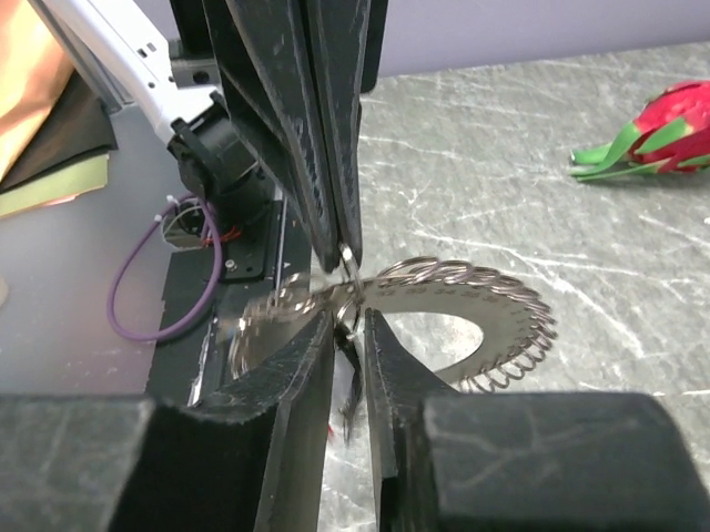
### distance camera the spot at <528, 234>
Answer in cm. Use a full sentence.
The spot at <528, 234> has a depth from the camera of 47.8 centimeters.

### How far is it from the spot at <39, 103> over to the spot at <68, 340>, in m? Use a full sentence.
The distance of the spot at <39, 103> from the spot at <68, 340> is about 0.436 meters.

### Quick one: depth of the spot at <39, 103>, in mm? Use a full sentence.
The camera is separated from the spot at <39, 103> by 672 millimeters.

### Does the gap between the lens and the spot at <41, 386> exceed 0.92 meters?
No

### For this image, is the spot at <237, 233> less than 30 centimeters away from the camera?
No

